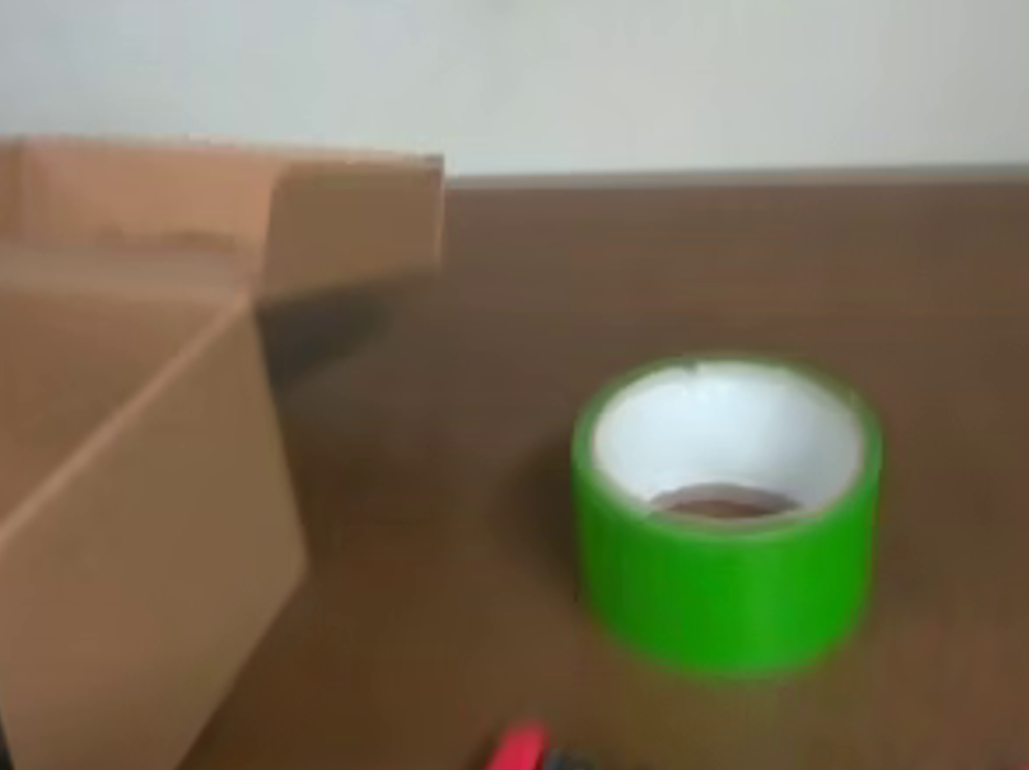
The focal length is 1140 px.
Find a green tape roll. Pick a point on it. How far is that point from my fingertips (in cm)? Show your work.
Where the fingertips would meet: pixel (558, 728), depth ≈ 9.5 cm
Green tape roll: pixel (722, 442), depth ≈ 37.7 cm
Forward = object depth - fingertip depth = 37.7 - 9.5 = 28.2 cm
Right of the fingertips ≈ 5.4 cm
Down from the fingertips ≈ 0.9 cm
Straight-line distance = √(forward² + right² + down²) = √(28.2² + 5.4² + 0.9²) = 28.7 cm
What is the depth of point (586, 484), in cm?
31.8
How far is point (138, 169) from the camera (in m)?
0.455
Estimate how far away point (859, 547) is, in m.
0.313
